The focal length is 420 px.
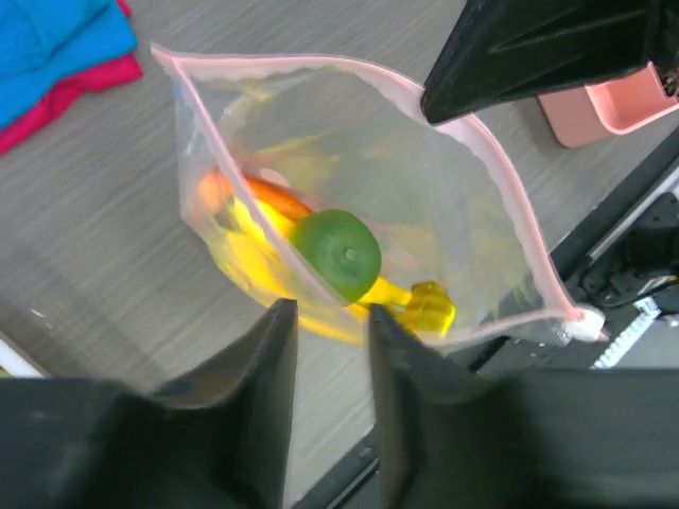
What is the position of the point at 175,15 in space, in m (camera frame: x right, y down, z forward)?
(-0.187, -0.273, 0.466)

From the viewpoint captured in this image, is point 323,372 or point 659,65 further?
point 323,372

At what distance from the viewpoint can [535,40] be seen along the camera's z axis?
0.15 metres

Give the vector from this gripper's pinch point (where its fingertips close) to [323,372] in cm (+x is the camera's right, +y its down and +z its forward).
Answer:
(-1.6, 11.3, 32.3)

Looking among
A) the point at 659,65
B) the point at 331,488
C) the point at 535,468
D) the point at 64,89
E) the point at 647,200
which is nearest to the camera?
the point at 535,468

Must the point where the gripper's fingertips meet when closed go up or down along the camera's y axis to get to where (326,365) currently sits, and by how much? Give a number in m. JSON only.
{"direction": "down", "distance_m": 0.105}

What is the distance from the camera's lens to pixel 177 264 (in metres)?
0.45

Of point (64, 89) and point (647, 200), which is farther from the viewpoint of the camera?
point (647, 200)

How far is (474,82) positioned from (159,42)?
429 mm

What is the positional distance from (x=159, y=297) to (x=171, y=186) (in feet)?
0.40

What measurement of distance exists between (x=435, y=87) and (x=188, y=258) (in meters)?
0.36

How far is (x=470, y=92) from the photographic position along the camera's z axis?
16.6cm

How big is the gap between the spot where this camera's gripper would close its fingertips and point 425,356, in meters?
0.06

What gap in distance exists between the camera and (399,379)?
0.08m

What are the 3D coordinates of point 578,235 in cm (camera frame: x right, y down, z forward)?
(32.0, -2.8, 55.5)

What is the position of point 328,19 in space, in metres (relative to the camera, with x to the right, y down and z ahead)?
(-0.015, -0.287, 0.500)

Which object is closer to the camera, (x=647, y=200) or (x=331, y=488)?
(x=331, y=488)

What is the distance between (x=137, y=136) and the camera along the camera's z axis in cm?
45.1

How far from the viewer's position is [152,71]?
0.46 meters

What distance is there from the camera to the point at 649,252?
516mm

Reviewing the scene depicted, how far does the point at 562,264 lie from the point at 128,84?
571mm

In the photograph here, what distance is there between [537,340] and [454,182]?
0.38 meters

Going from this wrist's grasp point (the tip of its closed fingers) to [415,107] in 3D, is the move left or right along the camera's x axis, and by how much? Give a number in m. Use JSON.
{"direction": "right", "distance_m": 0.036}

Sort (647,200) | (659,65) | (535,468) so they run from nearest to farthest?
(535,468)
(659,65)
(647,200)

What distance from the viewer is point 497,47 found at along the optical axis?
15.1 centimetres

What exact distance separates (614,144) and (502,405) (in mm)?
669

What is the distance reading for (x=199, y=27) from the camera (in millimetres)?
471
